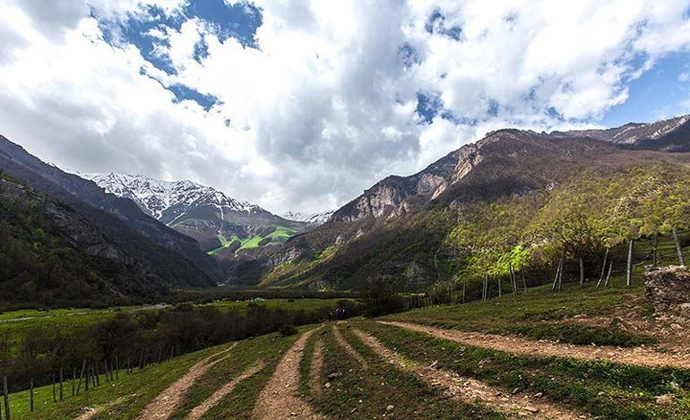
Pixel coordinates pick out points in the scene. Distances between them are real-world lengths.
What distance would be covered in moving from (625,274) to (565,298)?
68.1 ft

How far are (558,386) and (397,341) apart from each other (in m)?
17.1

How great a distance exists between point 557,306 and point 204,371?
39058 millimetres

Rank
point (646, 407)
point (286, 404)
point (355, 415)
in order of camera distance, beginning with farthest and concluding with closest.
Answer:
point (286, 404)
point (355, 415)
point (646, 407)

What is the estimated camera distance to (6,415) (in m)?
32.5

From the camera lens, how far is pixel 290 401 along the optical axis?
19.8m

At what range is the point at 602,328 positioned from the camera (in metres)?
18.2

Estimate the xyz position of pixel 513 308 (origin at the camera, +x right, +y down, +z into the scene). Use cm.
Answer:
(1813, 1058, 3409)

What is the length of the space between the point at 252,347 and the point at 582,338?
4872 centimetres

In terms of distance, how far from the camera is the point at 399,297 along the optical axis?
7994 centimetres

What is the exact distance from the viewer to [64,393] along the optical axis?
55000 mm

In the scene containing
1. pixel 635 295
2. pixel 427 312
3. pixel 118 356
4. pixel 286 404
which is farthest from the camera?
pixel 118 356

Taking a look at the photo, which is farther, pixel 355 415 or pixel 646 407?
pixel 355 415

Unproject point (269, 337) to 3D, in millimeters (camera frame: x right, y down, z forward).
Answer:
(-15422, 25916, 64688)

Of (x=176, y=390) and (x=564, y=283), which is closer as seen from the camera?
(x=176, y=390)

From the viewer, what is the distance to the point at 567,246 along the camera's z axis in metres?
54.6

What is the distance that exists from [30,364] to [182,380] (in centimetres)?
4561

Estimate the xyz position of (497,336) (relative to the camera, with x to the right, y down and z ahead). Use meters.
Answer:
(11.03, 9.12, 22.92)

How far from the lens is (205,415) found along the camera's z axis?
20.5m

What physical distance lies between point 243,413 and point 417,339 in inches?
575

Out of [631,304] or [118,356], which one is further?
[118,356]

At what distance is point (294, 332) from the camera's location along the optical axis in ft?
203

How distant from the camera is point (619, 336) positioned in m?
16.4
